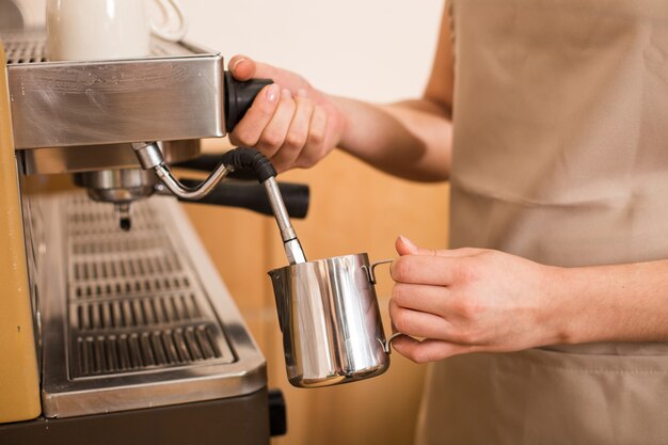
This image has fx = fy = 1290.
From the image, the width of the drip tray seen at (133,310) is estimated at 10.3 inches.
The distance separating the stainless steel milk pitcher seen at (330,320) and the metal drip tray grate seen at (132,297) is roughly 14.7 inches.
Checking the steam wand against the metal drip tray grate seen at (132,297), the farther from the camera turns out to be the metal drip tray grate.
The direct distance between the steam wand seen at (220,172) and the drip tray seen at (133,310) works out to 11.6 inches.
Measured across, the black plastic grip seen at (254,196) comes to 1.0 inches.
